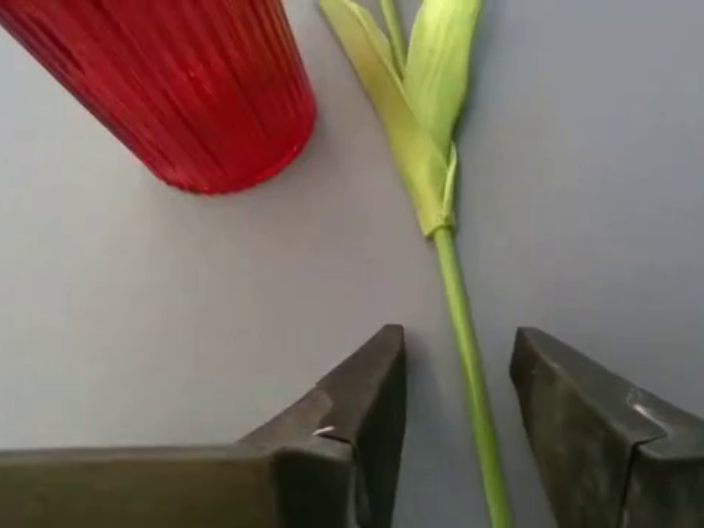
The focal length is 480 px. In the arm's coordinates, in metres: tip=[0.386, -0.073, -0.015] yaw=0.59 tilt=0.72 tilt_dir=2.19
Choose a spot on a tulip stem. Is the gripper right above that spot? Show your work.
Tulip stem: pixel (461, 345)
Spot straight below the gripper: (462, 351)
Error right in the image: about -0.001 m
Error up in the image: about -0.001 m
Image right, in the arm's axes = (cos(yaw), sin(yaw)) = (cos(0.59), sin(0.59)) = (0.831, 0.556)
Image up, in the arm's axes = (-sin(yaw), cos(yaw)) = (-0.556, 0.831)
Move = error right * image right + error up * image up = -0.001 * (0.831, 0.556) + (-0.001) * (-0.556, 0.831) = (0.000, -0.001) m
Goal = tip + move = (0.386, -0.073) + (0.000, -0.001) = (0.386, -0.074) m
Length of the move = sqrt(0.000^2 + (-0.001)^2) = 0.001 m
Lined up (within 0.02 m)? 0.001 < 0.02, so yes
